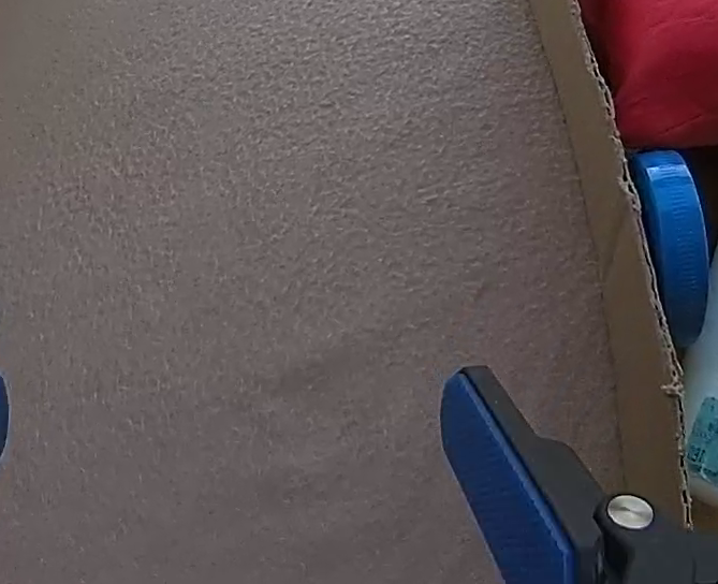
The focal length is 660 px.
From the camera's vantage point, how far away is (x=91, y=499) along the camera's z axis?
0.655 feet

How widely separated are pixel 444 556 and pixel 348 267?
95mm

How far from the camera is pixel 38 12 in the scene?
0.271 meters

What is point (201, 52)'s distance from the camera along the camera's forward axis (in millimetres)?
247

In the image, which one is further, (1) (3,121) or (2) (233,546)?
(1) (3,121)

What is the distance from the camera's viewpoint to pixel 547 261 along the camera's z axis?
7.97 inches

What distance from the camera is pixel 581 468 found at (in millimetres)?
93

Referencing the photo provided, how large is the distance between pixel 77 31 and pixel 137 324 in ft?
0.479

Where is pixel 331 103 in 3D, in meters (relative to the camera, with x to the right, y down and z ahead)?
(-0.009, -0.067, 0.230)

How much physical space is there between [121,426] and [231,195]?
88mm

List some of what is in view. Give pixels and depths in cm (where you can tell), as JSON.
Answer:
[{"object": "cardboard box", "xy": [571, 54]}, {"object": "blue lid", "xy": [672, 244], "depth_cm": 13.5}]

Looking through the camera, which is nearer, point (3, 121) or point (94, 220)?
point (94, 220)

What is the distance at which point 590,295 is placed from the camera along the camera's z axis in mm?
197

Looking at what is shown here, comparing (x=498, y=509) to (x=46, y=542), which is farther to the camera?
(x=46, y=542)

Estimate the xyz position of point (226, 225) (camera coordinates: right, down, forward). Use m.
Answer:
(-0.045, -0.022, 0.222)

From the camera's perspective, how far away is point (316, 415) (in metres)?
0.199

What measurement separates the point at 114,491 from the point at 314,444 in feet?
0.224

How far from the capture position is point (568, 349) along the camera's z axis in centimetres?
19.4
